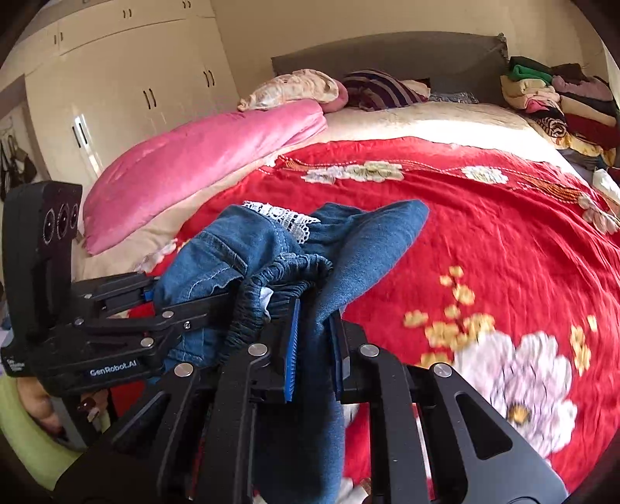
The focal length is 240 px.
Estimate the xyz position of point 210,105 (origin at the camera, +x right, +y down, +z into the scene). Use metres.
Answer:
(-1.132, -1.628, 2.210)

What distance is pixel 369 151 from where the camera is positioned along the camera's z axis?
1.783ft

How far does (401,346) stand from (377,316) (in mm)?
38

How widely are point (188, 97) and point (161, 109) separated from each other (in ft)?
1.151

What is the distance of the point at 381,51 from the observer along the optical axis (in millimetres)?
1369

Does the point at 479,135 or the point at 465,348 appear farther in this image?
the point at 479,135

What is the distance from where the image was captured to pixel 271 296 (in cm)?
13.0

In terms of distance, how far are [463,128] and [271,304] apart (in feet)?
2.892

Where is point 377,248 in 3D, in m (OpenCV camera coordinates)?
(0.037, 0.000, 0.128)

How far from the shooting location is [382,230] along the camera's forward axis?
0.447ft

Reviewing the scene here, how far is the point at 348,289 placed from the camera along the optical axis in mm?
112

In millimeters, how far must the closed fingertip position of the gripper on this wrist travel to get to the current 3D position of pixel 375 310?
101

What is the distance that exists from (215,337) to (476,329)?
0.657ft

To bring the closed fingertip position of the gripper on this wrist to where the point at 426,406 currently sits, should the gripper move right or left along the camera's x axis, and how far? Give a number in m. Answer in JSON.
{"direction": "right", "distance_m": 0.036}

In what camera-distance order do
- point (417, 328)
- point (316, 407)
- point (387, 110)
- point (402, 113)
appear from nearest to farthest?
1. point (316, 407)
2. point (417, 328)
3. point (402, 113)
4. point (387, 110)

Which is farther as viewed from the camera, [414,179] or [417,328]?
[414,179]

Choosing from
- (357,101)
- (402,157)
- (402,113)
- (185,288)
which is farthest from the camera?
(357,101)

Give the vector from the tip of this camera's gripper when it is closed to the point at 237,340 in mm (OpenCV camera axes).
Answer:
(-41, 15, -8)

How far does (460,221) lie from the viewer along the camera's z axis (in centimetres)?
27.0

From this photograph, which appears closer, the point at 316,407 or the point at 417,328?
the point at 316,407

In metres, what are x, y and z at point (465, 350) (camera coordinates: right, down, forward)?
(0.123, 0.080, 0.145)

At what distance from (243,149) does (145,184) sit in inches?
13.43

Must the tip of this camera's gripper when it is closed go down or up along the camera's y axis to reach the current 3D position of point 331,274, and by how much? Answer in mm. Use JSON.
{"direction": "up", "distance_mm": 23}

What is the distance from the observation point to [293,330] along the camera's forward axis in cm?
9.3

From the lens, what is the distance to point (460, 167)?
0.394 metres

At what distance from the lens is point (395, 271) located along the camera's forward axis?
0.238 meters

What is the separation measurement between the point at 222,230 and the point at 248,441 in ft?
0.493
